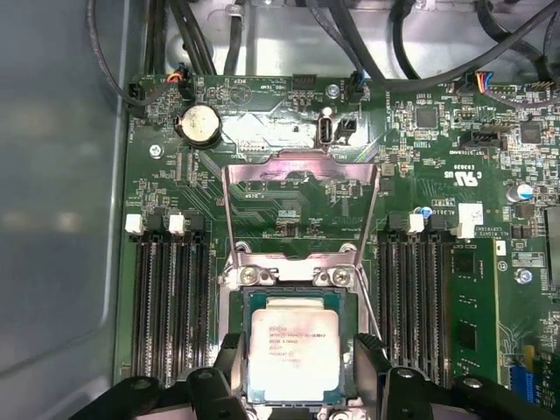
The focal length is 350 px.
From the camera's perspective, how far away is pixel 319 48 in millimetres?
208

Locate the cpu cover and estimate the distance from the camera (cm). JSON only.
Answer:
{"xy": [302, 166], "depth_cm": 18.4}

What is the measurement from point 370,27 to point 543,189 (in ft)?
0.443

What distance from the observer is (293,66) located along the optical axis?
0.206m

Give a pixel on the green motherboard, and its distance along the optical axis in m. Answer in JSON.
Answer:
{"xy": [420, 176], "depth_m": 0.186}

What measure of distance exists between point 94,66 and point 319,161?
0.116 metres

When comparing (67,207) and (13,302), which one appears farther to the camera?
(67,207)

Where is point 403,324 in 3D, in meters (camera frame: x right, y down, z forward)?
(0.064, 0.056, 0.175)

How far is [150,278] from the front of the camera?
17.6 centimetres

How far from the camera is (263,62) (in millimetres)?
207

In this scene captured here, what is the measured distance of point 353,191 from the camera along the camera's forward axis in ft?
0.604

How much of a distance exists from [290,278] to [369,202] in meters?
0.058

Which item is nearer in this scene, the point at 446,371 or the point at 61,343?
the point at 61,343

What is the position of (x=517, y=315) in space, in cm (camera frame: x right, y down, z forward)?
(12.5, 5.3, 17.9)

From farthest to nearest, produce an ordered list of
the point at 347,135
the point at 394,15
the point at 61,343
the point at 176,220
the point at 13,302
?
1. the point at 394,15
2. the point at 347,135
3. the point at 176,220
4. the point at 61,343
5. the point at 13,302

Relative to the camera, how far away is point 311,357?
168 mm

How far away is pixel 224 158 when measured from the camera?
18.5cm

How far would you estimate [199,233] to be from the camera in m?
0.169

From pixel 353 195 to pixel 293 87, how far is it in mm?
67
